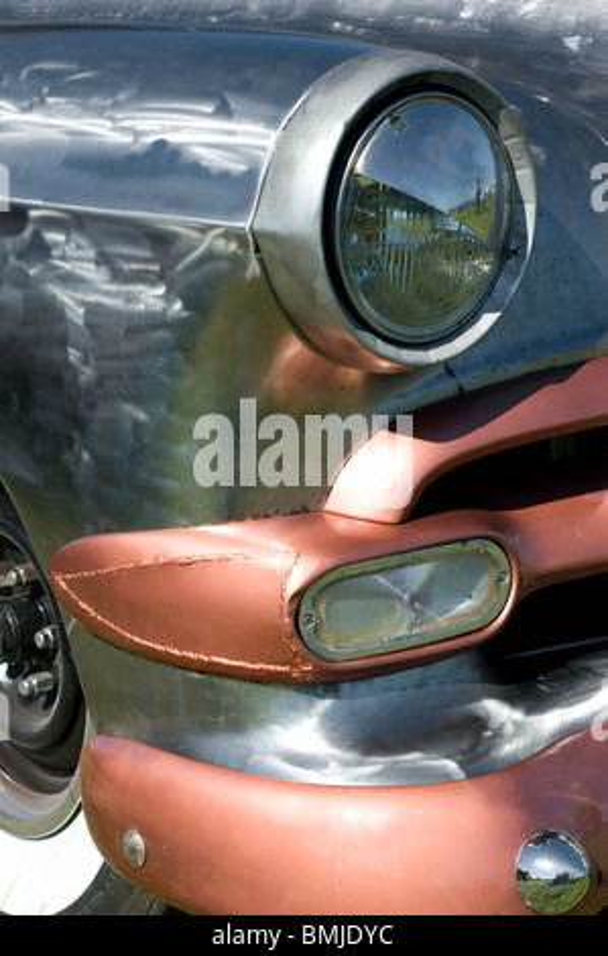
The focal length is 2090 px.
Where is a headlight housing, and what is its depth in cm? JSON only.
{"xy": [397, 210], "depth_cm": 142.9}
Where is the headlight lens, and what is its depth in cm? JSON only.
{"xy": [423, 218], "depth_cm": 143.3}
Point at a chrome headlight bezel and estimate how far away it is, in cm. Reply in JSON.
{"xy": [318, 194], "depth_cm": 141.1}
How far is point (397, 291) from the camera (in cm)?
145.0
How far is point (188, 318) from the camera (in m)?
1.494
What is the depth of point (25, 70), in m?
1.634
